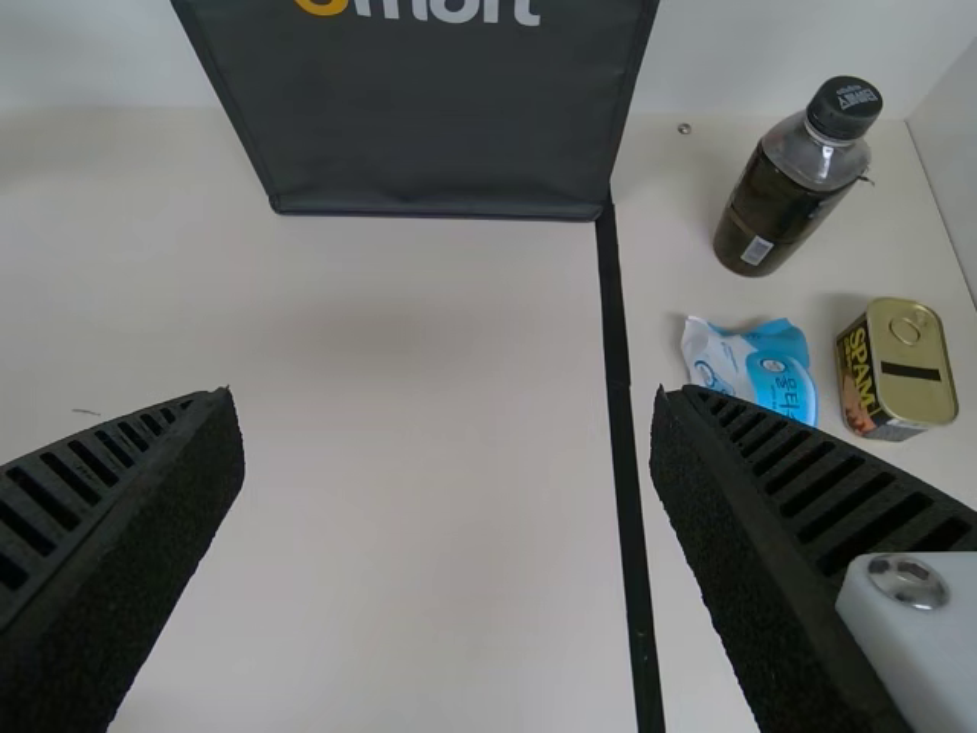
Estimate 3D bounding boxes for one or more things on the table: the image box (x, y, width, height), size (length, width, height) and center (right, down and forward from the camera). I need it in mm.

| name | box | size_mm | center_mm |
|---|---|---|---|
| dark plastic bottle | [713, 76, 169, 200] | [66, 48, 168] | [221, -127, 444] |
| spam can | [835, 298, 124, 143] | [105, 62, 48] | [302, 7, 450] |

